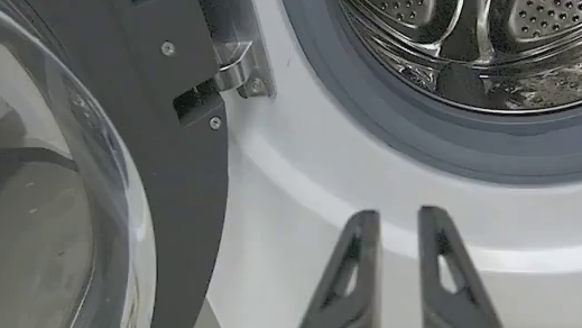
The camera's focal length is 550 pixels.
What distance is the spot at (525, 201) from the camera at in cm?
41.6cm
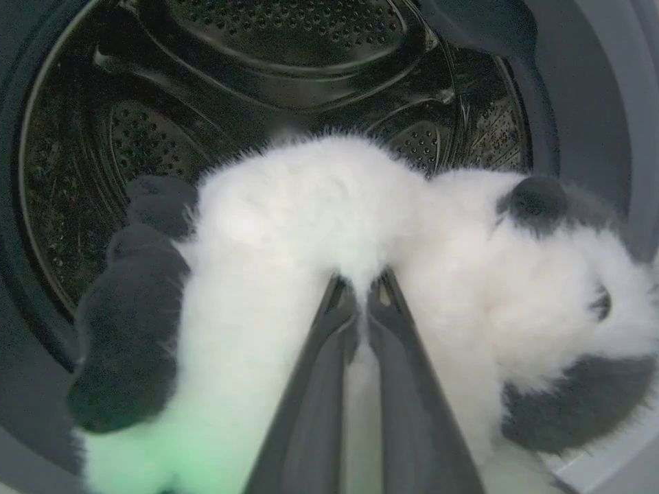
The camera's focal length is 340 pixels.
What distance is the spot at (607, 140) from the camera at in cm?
12.8cm
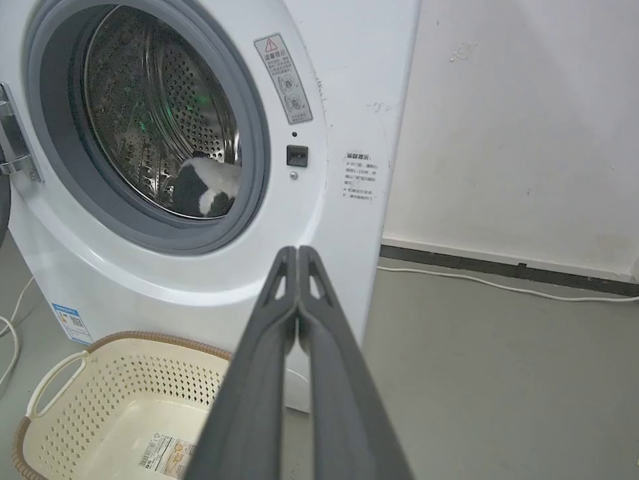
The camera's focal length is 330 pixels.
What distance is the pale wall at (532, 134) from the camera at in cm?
75.3cm
